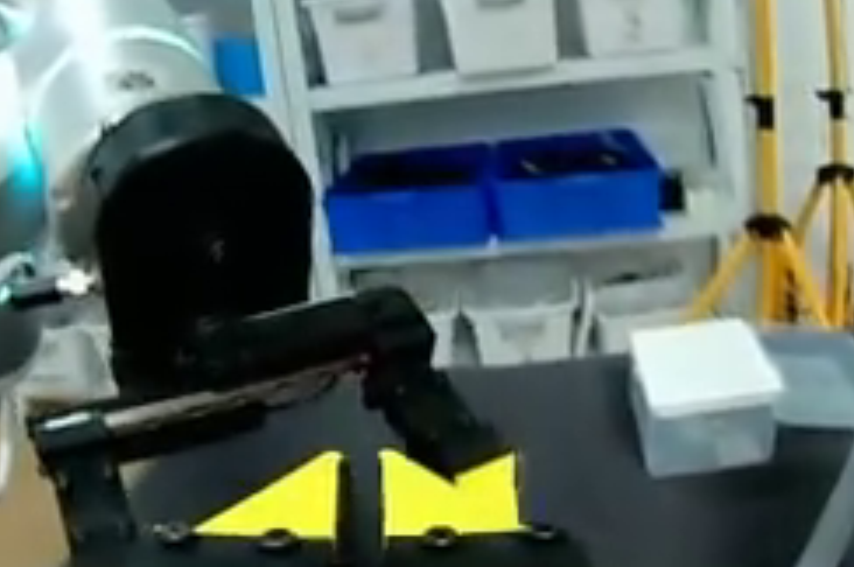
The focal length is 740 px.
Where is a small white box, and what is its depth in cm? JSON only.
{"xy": [502, 19], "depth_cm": 165.5}
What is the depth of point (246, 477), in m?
0.583
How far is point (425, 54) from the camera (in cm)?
192.7
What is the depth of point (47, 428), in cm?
19.8
